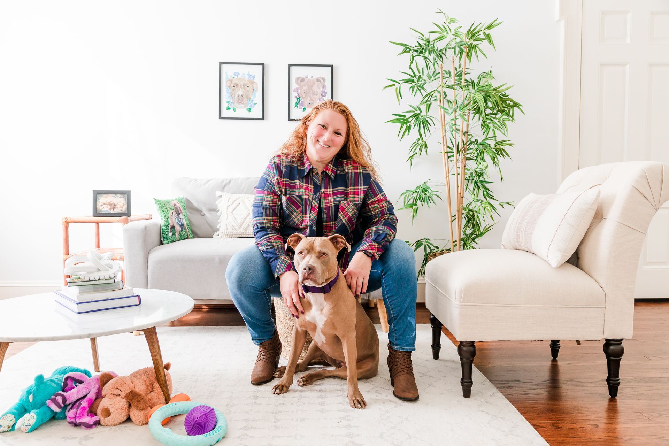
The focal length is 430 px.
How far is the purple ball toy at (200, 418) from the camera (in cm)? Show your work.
Endpoints: (184, 420), (217, 420)
Physical size ~ 9.9 cm
Size in pixels = 217 - 184 = 33 px
Depth = focal length * physical size / size in pixels = 430 * 9.9 / 33 = 129.0 cm
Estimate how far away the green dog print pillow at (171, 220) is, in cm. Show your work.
Endpoints: (167, 199), (176, 241)
Physical size ~ 26.8 cm
Size in pixels = sqrt((176 - 167)**2 + (241 - 199)**2) = 43 px
Depth = focal length * physical size / size in pixels = 430 * 26.8 / 43 = 268.0 cm
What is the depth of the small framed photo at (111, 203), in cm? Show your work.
Endpoints: (92, 203), (130, 203)
Physical size ~ 25.2 cm
Size in pixels = 130 - 92 = 38 px
Depth = focal length * physical size / size in pixels = 430 * 25.2 / 38 = 285.2 cm
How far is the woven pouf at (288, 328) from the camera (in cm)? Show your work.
Endpoints: (277, 297), (288, 359)
Physical size ~ 28.1 cm
Size in pixels = sqrt((288 - 277)**2 + (359 - 297)**2) = 63 px
Depth = focal length * physical size / size in pixels = 430 * 28.1 / 63 = 191.8 cm
